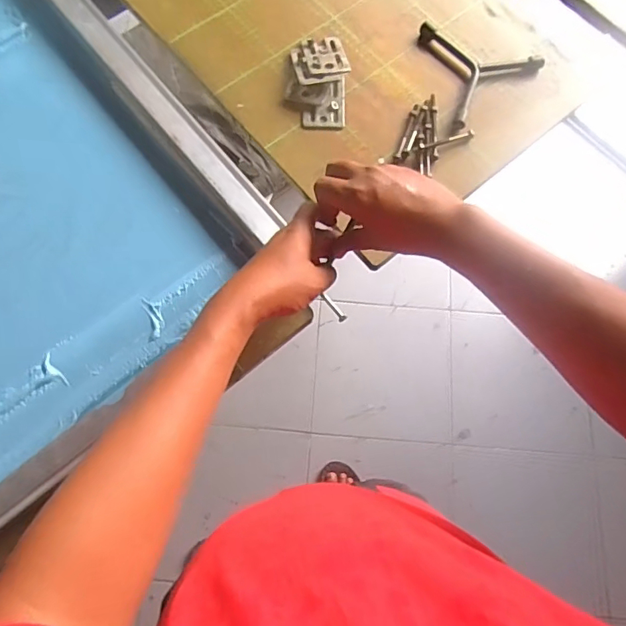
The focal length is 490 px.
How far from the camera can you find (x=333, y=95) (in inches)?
23.73

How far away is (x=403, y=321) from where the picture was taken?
58.74 inches

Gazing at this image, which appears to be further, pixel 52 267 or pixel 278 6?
pixel 278 6

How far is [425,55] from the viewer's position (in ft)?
2.06

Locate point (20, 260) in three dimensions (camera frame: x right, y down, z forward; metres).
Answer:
(-0.317, -0.057, 0.532)

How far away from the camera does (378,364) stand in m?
1.45

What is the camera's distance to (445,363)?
56.37 inches

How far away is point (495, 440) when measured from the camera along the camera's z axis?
52.56 inches

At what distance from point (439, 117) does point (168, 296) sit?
387mm

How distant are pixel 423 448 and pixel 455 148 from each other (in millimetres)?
996

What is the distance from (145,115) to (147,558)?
462 millimetres

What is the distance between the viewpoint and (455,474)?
4.470 feet

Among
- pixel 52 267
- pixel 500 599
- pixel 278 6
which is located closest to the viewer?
pixel 500 599

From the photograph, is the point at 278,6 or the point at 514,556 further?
the point at 514,556

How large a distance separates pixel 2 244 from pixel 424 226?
44.5 cm

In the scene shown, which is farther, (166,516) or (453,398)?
(453,398)

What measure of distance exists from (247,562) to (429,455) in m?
1.17

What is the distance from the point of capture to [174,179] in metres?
0.54

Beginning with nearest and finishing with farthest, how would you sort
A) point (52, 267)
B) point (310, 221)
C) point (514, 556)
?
point (310, 221)
point (52, 267)
point (514, 556)

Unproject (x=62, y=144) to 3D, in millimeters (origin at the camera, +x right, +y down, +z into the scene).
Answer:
(-287, -192, 560)

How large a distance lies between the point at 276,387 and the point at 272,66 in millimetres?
942

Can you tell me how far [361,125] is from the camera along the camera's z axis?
59.5 cm

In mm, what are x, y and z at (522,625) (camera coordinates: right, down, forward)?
(99, 147, 231)
